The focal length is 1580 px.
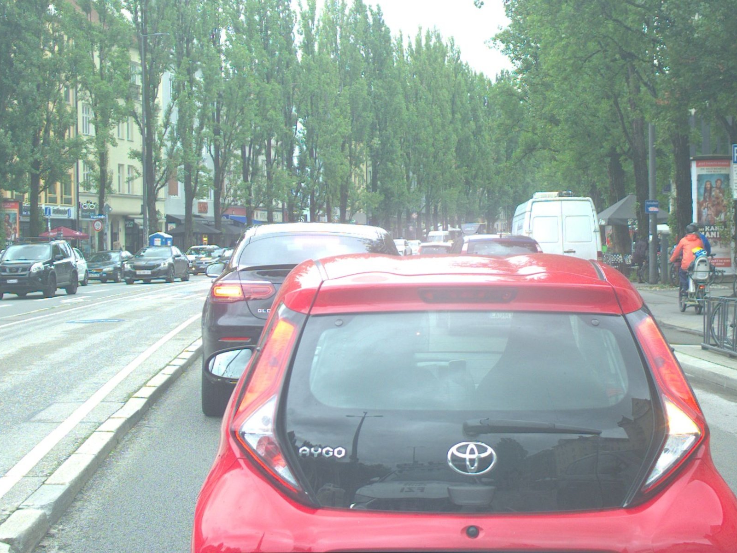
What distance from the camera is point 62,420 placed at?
39.9 feet

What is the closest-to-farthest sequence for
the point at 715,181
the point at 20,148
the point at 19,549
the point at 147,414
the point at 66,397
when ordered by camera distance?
1. the point at 19,549
2. the point at 147,414
3. the point at 66,397
4. the point at 715,181
5. the point at 20,148

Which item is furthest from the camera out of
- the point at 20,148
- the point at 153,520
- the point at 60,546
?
the point at 20,148

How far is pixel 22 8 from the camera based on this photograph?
7416cm

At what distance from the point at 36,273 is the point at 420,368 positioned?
4106 centimetres

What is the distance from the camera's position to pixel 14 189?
76.1 metres

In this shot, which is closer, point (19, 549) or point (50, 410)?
point (19, 549)

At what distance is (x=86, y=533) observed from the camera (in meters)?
8.21

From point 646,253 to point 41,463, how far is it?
5207 centimetres

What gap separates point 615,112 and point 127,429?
4504cm

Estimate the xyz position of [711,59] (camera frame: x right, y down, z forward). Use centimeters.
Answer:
(690, -433, 3178)

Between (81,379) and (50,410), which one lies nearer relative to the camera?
(50,410)

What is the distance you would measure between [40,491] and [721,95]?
82.1ft

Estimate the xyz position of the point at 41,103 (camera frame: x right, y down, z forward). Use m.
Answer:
(-15.79, -8.28, 76.06)

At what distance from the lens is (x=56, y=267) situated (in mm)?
45296

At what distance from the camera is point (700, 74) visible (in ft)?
107

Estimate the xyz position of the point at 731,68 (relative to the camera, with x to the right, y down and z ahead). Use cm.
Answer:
(722, -410, 3147)

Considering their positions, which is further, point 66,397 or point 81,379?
point 81,379

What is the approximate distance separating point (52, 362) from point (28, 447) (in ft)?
23.4

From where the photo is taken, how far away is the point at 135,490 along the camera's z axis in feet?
30.7

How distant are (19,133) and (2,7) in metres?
5.86

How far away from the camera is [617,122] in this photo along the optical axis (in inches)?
2067

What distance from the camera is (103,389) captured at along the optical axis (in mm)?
14631
